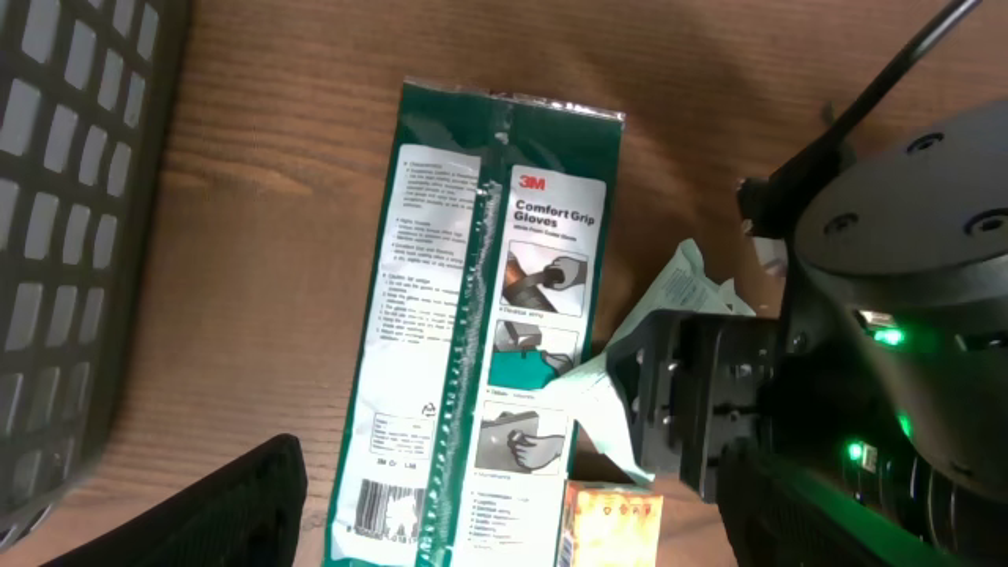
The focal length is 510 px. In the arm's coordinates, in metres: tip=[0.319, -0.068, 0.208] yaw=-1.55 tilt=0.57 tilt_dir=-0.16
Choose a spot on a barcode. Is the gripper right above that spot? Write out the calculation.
Barcode: at (389, 503)
Where the gripper would land: (465, 379)
Error right in the image: about -0.040 m
Error up in the image: about -0.067 m
Image right, in the arm's axes = (cos(yaw), sin(yaw)) = (cos(-1.55), sin(-1.55)) = (0.021, -1.000)
Image up, in the arm's axes = (-sin(yaw), cos(yaw)) = (1.000, 0.021)
Move = error right * image right + error up * image up = -0.040 * (0.021, -1.000) + (-0.067) * (1.000, 0.021) = (-0.068, 0.039) m
Goal = tip + move = (0.319, -0.068) + (-0.068, 0.039) = (0.251, -0.029) m
Distance to move = sqrt((-0.068)^2 + 0.039^2) = 0.078 m
Lined up (within 0.02 m)? 0.078 >= 0.02, so no
